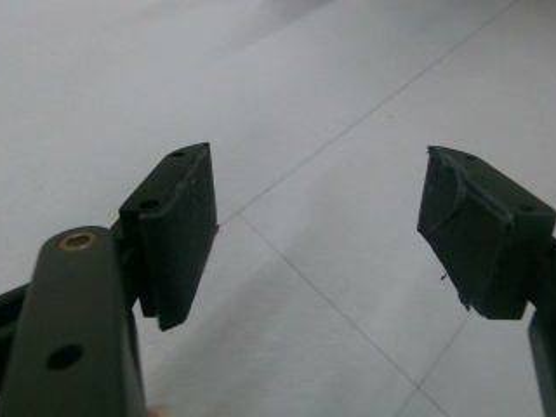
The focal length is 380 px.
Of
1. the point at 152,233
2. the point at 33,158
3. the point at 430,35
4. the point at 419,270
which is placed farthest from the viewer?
the point at 430,35

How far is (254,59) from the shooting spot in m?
0.208

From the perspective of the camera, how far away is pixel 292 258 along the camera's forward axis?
14.8cm

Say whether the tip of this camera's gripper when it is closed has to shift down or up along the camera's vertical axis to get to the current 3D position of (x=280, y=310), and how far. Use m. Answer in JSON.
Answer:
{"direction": "down", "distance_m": 0.041}

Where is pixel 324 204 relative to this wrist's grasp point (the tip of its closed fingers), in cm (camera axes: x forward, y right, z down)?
(5.4, 1.1, 0.3)

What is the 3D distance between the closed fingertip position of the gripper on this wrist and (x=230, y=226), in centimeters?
5.6

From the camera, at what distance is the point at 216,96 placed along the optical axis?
7.59 inches

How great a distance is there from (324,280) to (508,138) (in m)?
0.124

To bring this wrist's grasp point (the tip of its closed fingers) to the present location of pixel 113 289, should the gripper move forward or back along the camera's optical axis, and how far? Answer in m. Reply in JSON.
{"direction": "back", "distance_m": 0.041}

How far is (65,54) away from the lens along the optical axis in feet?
0.670

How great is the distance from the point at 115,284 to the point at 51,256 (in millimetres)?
17

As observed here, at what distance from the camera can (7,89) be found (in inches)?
7.45

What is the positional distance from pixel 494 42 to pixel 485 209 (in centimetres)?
20.0

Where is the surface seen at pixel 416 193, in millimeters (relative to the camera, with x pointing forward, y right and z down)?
(166, 62, -7)

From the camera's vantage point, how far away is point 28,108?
18.3 cm

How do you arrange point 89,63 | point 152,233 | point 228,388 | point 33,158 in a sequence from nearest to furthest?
point 152,233, point 228,388, point 33,158, point 89,63

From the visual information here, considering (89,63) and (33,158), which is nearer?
(33,158)

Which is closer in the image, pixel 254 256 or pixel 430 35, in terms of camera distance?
pixel 254 256

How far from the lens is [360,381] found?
0.411ft

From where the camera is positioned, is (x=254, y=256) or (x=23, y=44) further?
(x=23, y=44)

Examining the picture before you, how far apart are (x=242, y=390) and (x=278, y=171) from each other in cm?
9.0

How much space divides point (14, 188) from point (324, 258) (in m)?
0.130

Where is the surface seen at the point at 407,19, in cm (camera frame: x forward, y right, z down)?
(23.4, 8.2, -11.9)

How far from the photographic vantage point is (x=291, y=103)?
19.2 cm

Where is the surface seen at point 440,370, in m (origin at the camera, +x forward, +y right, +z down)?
(0.128, 0.056, 0.056)

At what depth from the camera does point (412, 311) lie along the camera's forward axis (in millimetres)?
138

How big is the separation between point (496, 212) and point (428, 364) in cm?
7.6
